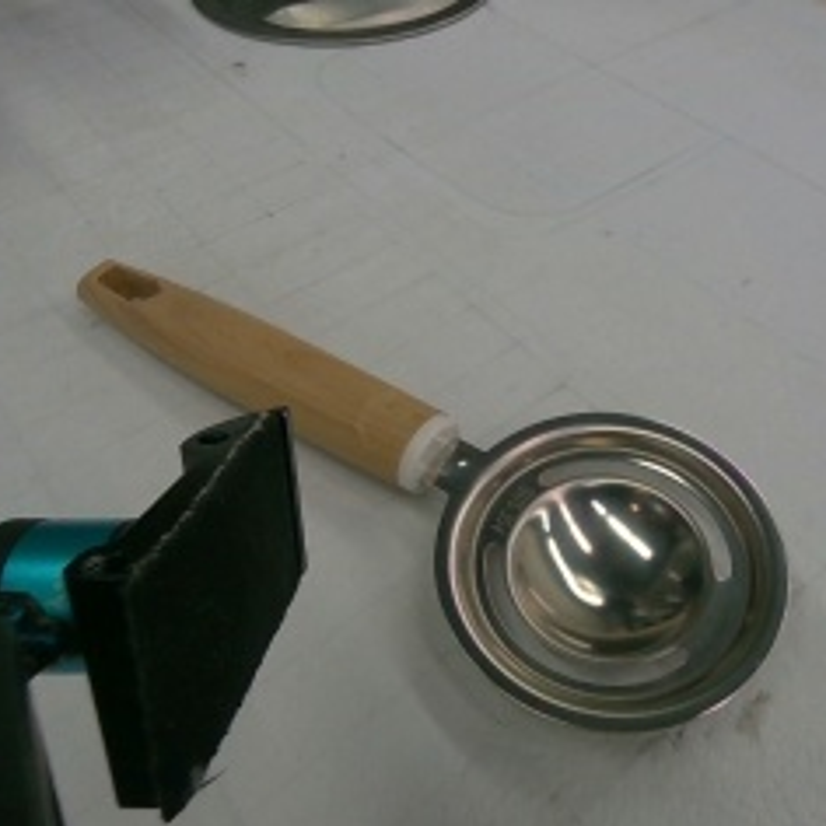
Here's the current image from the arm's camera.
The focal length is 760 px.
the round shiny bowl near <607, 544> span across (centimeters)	7
